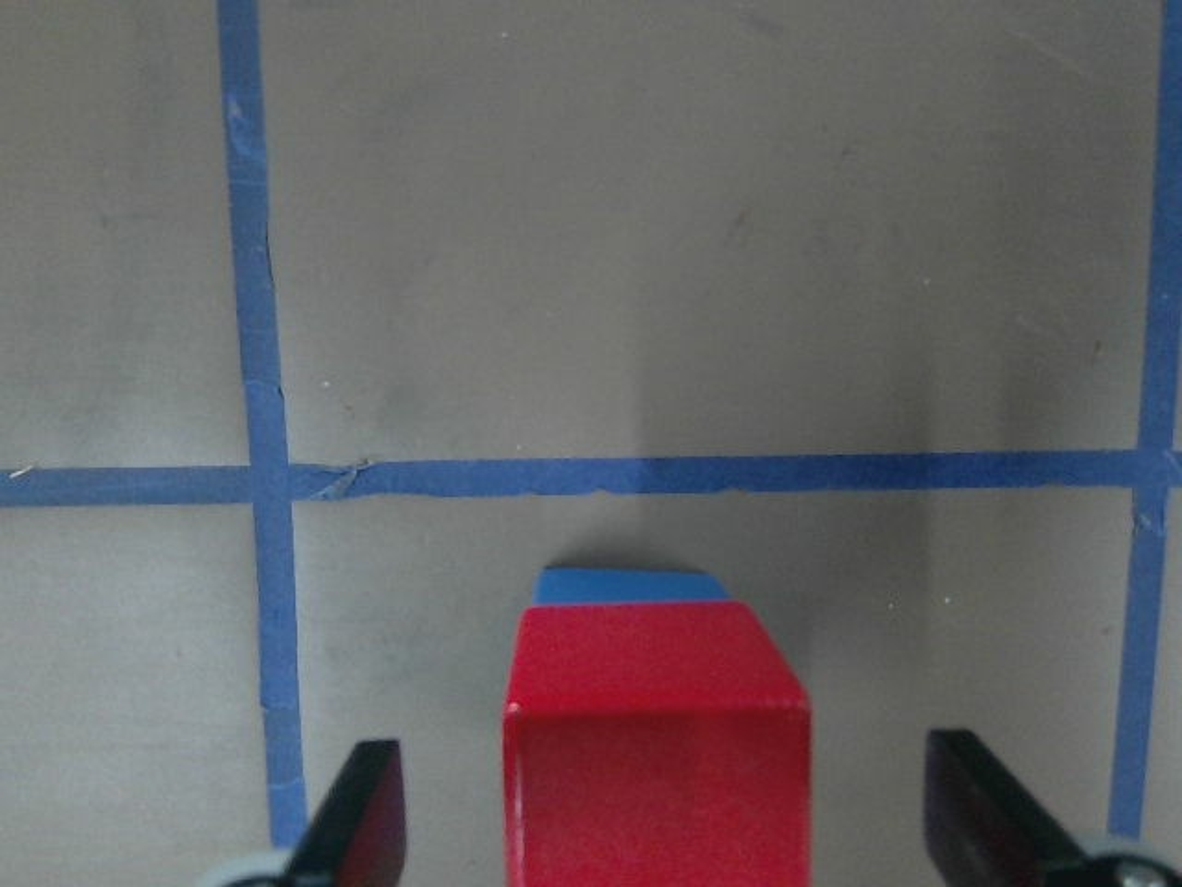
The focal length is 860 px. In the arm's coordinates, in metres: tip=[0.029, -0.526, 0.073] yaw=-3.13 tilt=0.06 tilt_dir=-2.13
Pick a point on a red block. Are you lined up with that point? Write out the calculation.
Red block: pixel (658, 758)
Where the gripper would land: (657, 752)
Offset right in the image ≈ -0.001 m
Offset up in the image ≈ 0.007 m
Image right, in the arm's axes = (cos(yaw), sin(yaw)) = (cos(-3.13), sin(-3.13)) = (-1.000, -0.012)
Image up, in the arm's axes = (-sin(yaw), cos(yaw)) = (0.012, -1.000)
Move = offset right * image right + offset up * image up = -0.001 * (-1.000, -0.012) + 0.007 * (0.012, -1.000) = (0.001, -0.007) m
Target = tip + move = (0.029, -0.526) + (0.001, -0.007) = (0.030, -0.533) m
Distance to move = sqrt(0.001^2 + (-0.007)^2) = 0.007 m
Lined up (within 0.02 m)? 0.007 < 0.02, so yes
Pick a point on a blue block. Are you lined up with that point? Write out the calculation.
Blue block: pixel (630, 588)
Where the gripper would land: (657, 752)
Offset right in the image ≈ -0.001 m
Offset up in the image ≈ 0.018 m
Image right, in the arm's axes = (cos(yaw), sin(yaw)) = (cos(-3.13), sin(-3.13)) = (-1.000, -0.012)
Image up, in the arm's axes = (-sin(yaw), cos(yaw)) = (0.012, -1.000)
Move = offset right * image right + offset up * image up = -0.001 * (-1.000, -0.012) + 0.018 * (0.012, -1.000) = (0.001, -0.018) m
Target = tip + move = (0.029, -0.526) + (0.001, -0.018) = (0.030, -0.544) m
Distance to move = sqrt(0.001^2 + (-0.018)^2) = 0.018 m
Lined up (within 0.02 m)? 0.018 < 0.02, so yes
